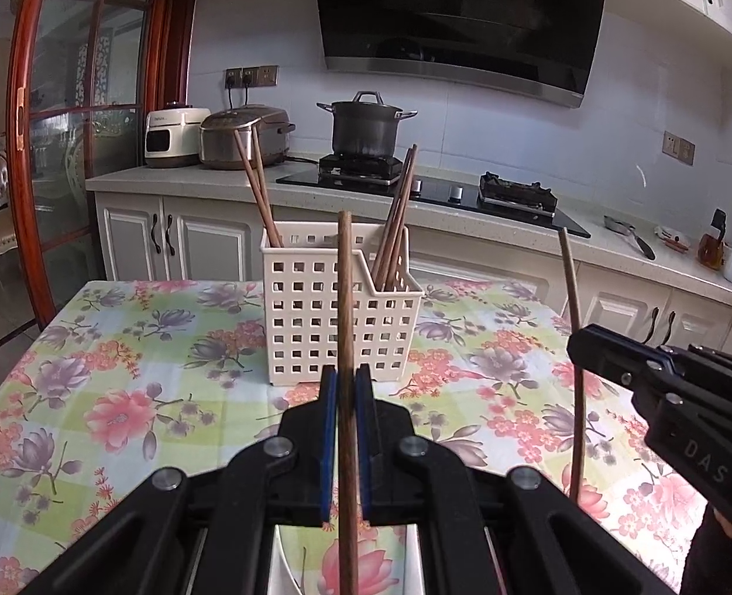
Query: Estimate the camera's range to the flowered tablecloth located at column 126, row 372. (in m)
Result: About 0.325 m.
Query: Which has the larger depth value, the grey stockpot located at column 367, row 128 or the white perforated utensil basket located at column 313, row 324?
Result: The grey stockpot.
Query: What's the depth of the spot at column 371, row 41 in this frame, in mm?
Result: About 973 mm.
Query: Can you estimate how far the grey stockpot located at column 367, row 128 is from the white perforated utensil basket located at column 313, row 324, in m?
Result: About 0.763 m.
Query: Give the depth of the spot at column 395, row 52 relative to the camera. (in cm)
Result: About 99.0 cm.
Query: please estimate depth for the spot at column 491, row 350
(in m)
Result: About 0.456 m.
